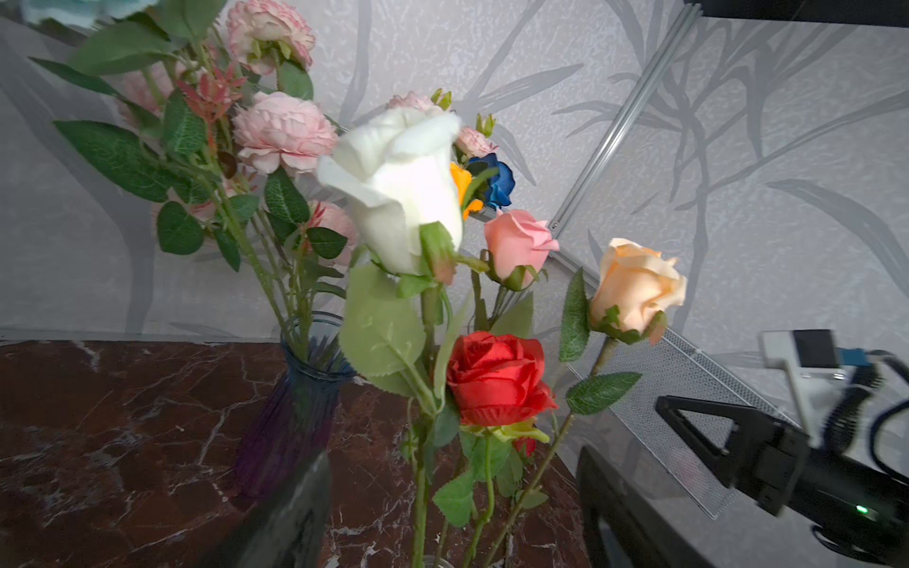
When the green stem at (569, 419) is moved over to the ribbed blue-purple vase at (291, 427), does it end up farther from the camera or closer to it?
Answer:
farther
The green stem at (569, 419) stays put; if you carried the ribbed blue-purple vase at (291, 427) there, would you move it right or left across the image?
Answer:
right
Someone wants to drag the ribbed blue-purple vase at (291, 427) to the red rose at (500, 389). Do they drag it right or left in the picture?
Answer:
right
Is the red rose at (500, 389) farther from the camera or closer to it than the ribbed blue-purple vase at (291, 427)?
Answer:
closer
